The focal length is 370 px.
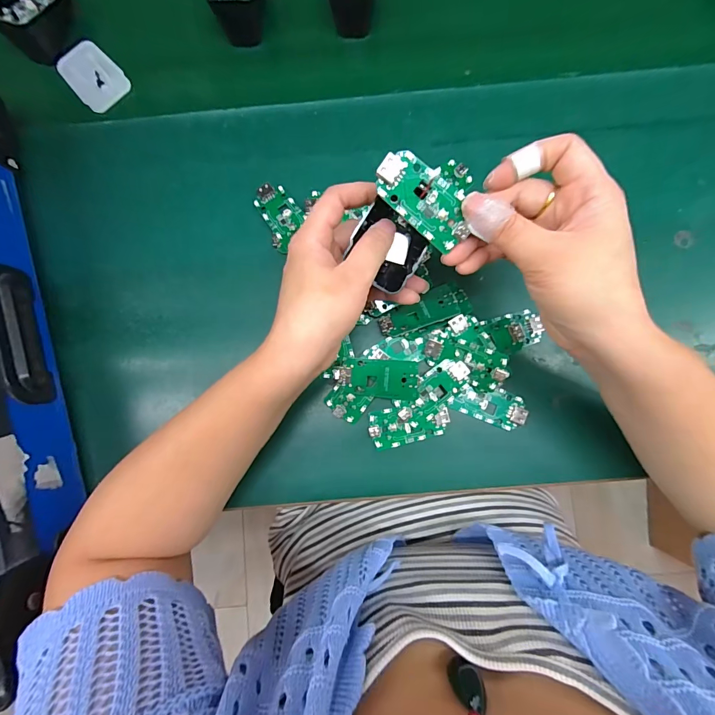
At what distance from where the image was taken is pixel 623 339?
190mm

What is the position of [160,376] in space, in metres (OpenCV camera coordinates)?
(-0.166, 0.016, 0.313)

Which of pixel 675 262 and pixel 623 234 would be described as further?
pixel 675 262

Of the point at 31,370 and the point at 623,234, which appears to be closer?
the point at 623,234

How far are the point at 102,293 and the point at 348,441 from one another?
245 millimetres

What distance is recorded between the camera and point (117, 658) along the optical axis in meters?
0.18

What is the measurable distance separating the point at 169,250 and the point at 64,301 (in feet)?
0.32

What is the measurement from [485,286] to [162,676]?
32.2 centimetres

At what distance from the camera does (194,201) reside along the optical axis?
0.33 meters

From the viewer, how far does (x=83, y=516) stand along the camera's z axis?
240 mm

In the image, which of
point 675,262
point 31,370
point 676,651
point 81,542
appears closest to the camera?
point 676,651

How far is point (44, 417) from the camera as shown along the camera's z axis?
0.920 ft

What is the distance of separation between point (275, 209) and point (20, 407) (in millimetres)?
241

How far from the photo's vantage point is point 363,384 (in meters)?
0.30

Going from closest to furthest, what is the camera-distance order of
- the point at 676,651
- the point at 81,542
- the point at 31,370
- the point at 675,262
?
1. the point at 676,651
2. the point at 81,542
3. the point at 31,370
4. the point at 675,262

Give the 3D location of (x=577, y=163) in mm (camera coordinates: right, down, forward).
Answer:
(114, -101, 193)

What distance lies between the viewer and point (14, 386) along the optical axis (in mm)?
260

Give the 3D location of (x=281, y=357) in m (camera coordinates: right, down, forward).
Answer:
(-0.044, 0.000, 0.214)

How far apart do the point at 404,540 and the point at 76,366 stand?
316 mm

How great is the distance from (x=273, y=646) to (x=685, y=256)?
0.43 meters

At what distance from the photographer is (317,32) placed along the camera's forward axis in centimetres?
38.2

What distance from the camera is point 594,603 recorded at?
8.29 inches

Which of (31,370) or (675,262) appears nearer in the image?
(31,370)
